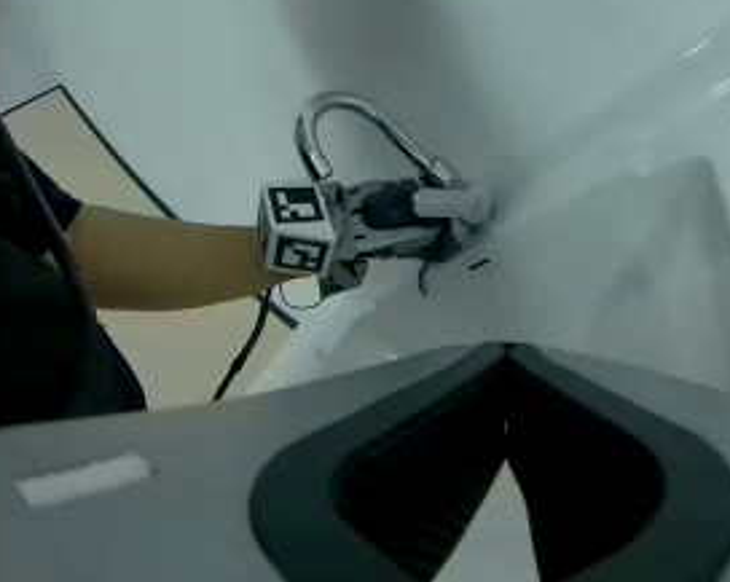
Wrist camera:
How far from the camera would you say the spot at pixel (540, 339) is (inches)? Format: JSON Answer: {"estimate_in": 19.5}
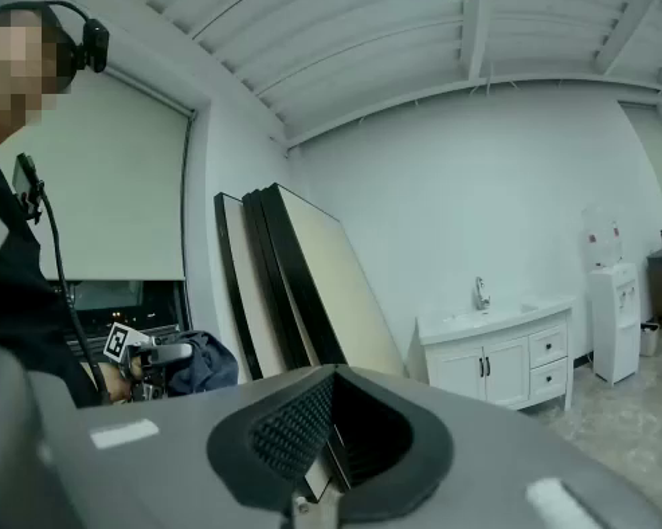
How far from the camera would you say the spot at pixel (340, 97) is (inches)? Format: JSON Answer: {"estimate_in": 63.4}
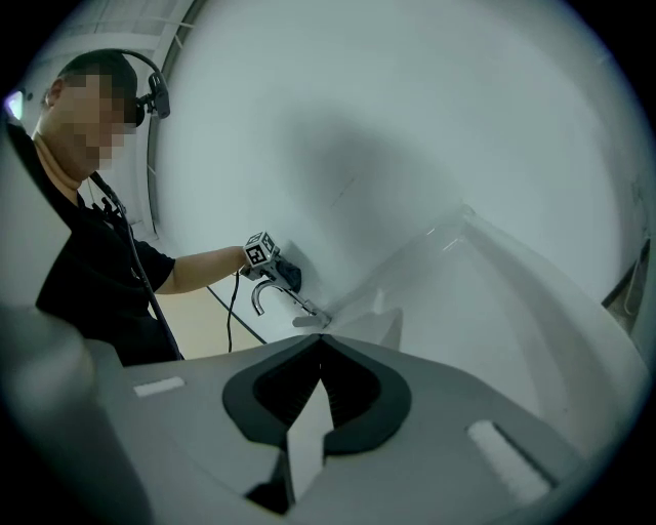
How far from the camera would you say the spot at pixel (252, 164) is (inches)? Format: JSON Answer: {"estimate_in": 17.1}
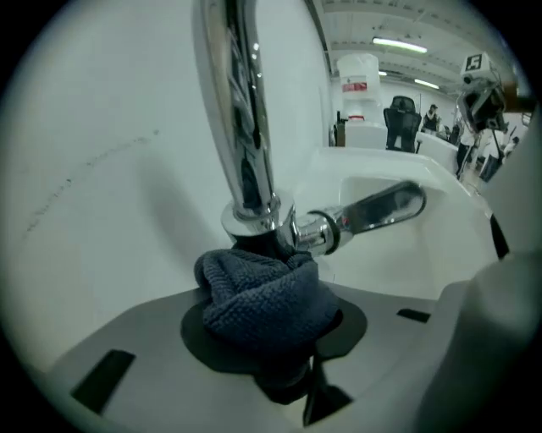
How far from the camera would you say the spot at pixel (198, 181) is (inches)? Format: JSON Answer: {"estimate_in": 3.6}
